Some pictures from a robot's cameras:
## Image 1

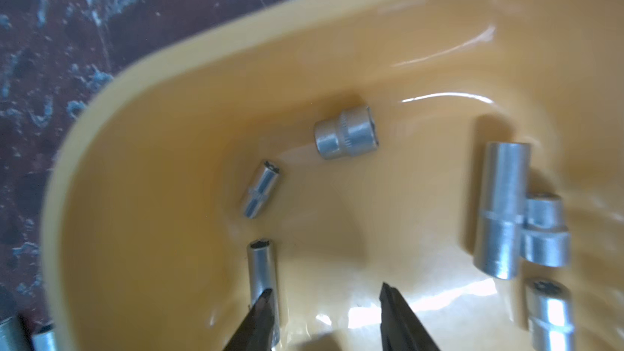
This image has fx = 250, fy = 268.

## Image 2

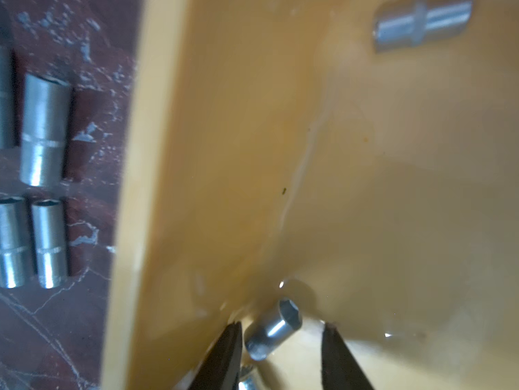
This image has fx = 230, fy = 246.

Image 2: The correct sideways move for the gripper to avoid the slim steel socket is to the right.
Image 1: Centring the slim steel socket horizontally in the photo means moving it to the left.
